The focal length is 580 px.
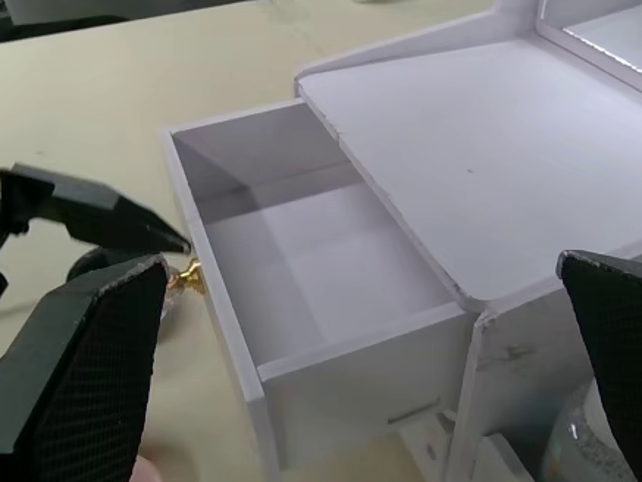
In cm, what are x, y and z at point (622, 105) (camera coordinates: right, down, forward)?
(12.2, -5.5, 23.3)

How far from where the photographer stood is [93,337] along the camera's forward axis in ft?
0.23

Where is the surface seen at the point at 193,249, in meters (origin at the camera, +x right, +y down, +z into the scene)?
(-0.044, 0.002, 0.198)

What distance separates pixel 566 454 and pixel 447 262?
6.7 cm

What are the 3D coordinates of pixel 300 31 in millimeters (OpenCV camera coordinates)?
(-22, -231, 629)

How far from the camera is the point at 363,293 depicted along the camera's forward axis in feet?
0.73

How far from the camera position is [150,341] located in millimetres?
94

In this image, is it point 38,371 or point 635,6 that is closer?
point 38,371

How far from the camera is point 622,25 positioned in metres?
0.28

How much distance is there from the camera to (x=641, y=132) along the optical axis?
215mm

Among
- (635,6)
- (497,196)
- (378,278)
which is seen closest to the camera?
(497,196)

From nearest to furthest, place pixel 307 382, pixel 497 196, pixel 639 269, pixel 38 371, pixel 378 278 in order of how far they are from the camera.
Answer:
pixel 38 371 < pixel 639 269 < pixel 307 382 < pixel 497 196 < pixel 378 278

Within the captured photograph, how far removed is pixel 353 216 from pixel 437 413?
0.10 m

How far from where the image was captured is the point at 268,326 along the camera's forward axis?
0.21m

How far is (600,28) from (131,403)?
0.29m

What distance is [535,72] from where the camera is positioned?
0.841 feet

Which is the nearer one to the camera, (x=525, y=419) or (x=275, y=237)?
(x=525, y=419)

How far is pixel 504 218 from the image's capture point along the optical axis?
181 millimetres

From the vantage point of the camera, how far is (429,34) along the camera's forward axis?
275 millimetres

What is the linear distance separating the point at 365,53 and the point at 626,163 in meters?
0.13

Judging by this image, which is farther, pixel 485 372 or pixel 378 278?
pixel 378 278

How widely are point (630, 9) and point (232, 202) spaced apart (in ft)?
0.76

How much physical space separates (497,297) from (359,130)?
0.10 metres
